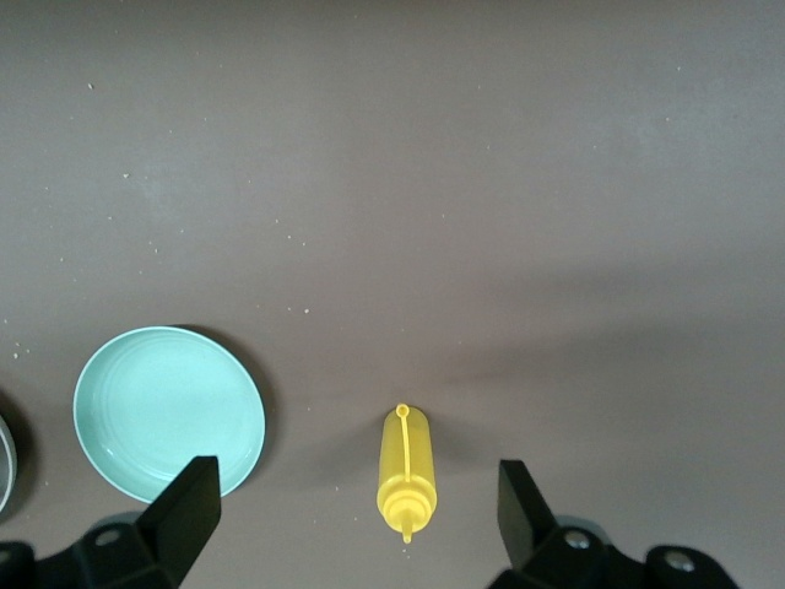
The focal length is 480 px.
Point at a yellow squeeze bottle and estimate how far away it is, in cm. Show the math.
Pixel: (407, 481)
Opposite edges: (379, 473), (433, 473)
Size in the image = 433 − 379 = 54 px
Actual size ≈ 4.7 cm
Distance = focal length × actual size / size in the image = 480 × 4.7 / 54 = 41.8 cm
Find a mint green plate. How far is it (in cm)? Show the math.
Pixel: (162, 399)
Opposite edges: (75, 420), (261, 404)
Size in the image = √((261 − 75)² + (420 − 404)²) = 187 px
Actual size ≈ 19.5 cm
Distance = focal length × actual size / size in the image = 480 × 19.5 / 187 = 50.1 cm
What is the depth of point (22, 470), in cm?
52.8
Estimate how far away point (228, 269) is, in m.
0.48
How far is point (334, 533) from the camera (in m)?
0.54
